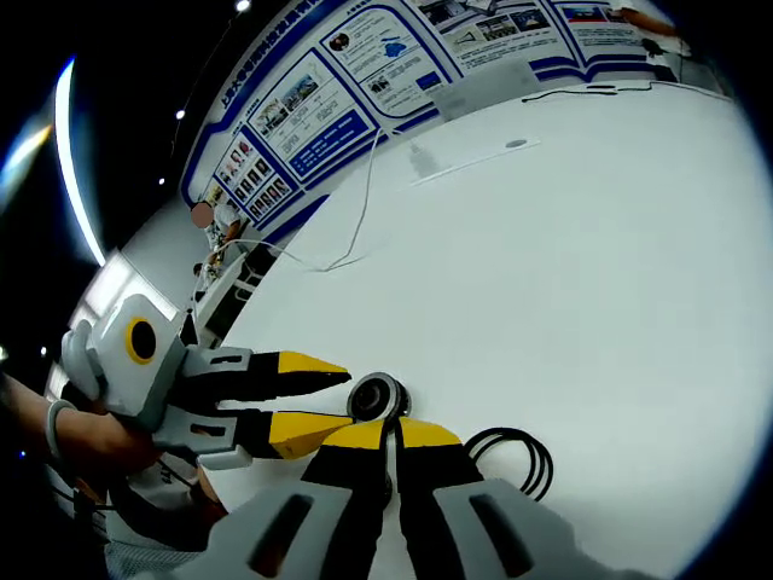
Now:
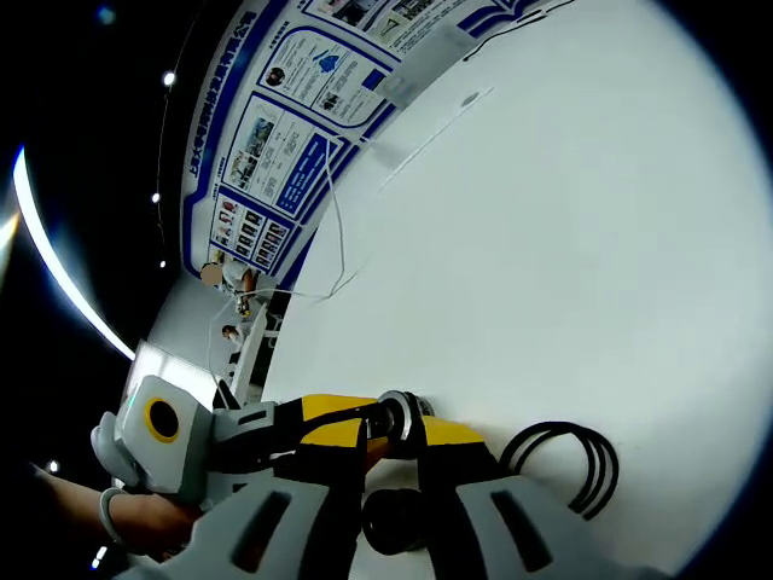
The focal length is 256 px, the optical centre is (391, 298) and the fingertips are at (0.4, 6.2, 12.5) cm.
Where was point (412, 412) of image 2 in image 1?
[396, 395]
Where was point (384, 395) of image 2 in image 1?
[372, 375]
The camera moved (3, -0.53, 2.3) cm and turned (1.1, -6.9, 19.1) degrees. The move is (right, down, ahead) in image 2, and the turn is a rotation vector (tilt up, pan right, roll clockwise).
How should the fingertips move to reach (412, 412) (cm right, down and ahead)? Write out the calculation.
Same point in image 1: (396, 395)
Lens distortion: small
Without the rotation = (396, 395) rotated by (-1.1, 6.9, -19.1) degrees = (460, 390)
Disparity in x = 460 - 412 = 48 px
Pixels from centre = 460 - 391 = 69 px
Depth = (focal length * move right - pixels from centre * move ahead) / disparity = (256 * 3 - 69 * 2.3) / 48 = (768 - 158.7) / 48 = 609.3 / 48 = 12.7 cm
Right of the camera: about 1.2 cm
Down from the camera: about 6.1 cm
Offset = (right, down, depth) - fingertips = (1.2, 6.1, 12.7) - (0.4, 6.2, 12.5) = (0.8, -0.1, 0.2) cm
Between the fingers? yes
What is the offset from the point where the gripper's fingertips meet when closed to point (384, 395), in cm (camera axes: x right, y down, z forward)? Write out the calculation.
Same point in image 1: (372, 375)
Lens distortion: small
Without the rotation = (372, 375) rotated by (-1.1, 6.9, -19.1) degrees = (430, 378)
Disparity in x = 430 - 384 = 46 px
Pixels from centre = 430 - 391 = 39 px
Depth = (focal length * move right - pixels from centre * move ahead) / disparity = (256 * 3 - 39 * 2.3) / 46 = (768 - 89.7) / 46 = 678.3 / 46 = 14.7 cm
Right of the camera: about -0.4 cm
Down from the camera: about 5.9 cm
Offset = (right, down, depth) - fingertips = (-0.4, 5.9, 14.7) - (0.4, 6.2, 12.5) = (-0.8, -0.3, 2.2) cm
Between the fingers? no
